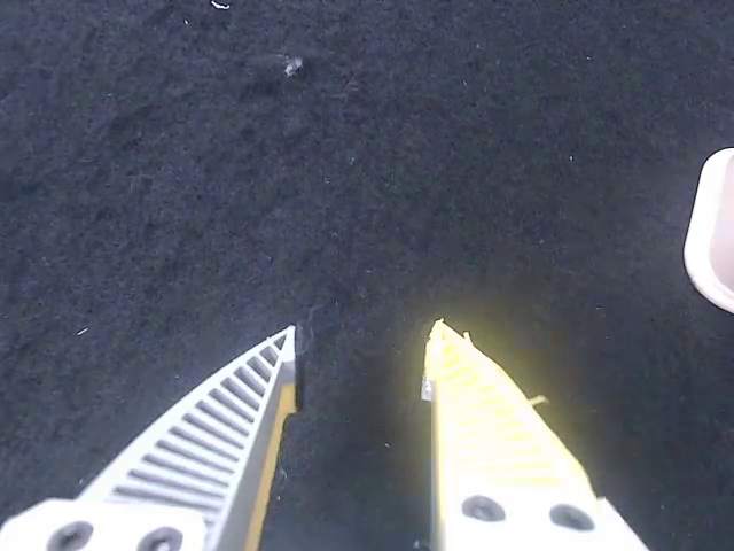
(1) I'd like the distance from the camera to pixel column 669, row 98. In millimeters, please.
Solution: Roughly 225 mm.
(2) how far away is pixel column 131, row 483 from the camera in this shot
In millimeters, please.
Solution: Roughly 78 mm.
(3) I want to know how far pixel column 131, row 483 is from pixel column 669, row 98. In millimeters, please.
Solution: Roughly 248 mm.
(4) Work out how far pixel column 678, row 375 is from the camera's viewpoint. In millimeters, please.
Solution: Roughly 181 mm.
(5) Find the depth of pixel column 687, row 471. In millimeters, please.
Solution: Roughly 171 mm.
